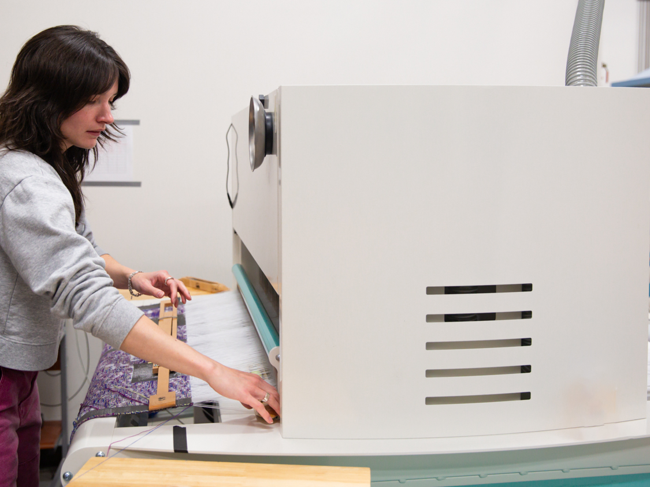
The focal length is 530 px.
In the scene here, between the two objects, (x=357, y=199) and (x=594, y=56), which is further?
(x=594, y=56)

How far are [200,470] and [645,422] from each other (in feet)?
2.38

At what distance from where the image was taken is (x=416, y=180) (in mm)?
790

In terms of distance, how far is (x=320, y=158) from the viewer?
2.56 feet

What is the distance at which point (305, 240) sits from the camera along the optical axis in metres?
0.79

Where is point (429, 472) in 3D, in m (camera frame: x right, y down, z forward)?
(0.17, 0.36, 0.84)

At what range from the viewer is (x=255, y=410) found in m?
0.90

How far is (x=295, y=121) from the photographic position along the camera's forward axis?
0.77 m

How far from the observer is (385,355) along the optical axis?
32.0 inches

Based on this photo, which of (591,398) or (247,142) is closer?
(591,398)

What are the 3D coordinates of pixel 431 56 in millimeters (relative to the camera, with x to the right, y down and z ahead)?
(486, -859, 2442)

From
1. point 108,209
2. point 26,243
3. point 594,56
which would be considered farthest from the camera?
point 108,209

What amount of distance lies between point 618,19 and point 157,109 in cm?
263

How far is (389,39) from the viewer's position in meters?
2.41

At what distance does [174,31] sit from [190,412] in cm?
187

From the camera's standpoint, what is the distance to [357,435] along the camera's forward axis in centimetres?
83

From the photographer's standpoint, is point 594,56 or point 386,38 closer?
point 594,56

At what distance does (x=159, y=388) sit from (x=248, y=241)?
489 mm

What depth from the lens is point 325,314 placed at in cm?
81

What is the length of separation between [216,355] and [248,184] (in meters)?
0.42

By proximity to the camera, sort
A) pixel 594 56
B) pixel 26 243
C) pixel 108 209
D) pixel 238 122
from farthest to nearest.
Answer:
1. pixel 108 209
2. pixel 238 122
3. pixel 594 56
4. pixel 26 243

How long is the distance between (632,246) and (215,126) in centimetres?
186

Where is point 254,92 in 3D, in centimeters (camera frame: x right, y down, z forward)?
(-32, -68, 237)
